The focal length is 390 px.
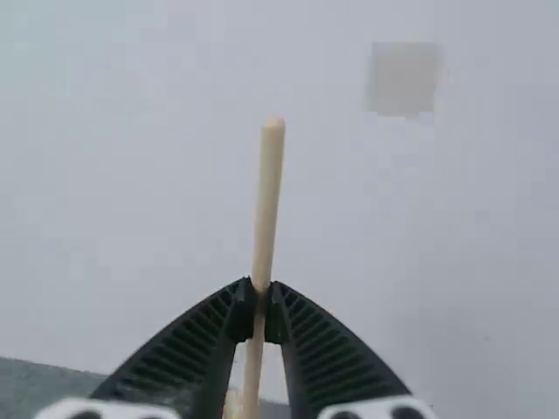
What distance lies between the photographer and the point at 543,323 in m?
0.366

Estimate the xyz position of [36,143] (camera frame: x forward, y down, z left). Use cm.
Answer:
(40.7, -6.8, 25.9)

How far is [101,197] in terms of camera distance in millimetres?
424

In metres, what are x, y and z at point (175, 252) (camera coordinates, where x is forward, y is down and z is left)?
(0.431, 0.047, 0.123)

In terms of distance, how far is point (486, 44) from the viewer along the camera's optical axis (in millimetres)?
305

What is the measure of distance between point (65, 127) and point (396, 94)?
1.051 ft

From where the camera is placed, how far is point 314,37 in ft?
1.081

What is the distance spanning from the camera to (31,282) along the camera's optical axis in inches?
19.15

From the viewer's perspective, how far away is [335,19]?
321mm

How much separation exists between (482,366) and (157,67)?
0.426 m

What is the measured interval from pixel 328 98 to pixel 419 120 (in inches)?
3.15

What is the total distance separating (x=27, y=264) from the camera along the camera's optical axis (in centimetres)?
47.7

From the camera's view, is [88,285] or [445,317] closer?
[445,317]

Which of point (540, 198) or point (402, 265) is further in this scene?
point (402, 265)

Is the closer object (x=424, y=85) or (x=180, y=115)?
(x=424, y=85)

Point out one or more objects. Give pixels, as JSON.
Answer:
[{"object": "chopstick", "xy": [266, 201]}]

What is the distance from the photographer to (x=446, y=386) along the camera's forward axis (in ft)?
1.365

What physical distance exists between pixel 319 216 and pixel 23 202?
1.086 ft
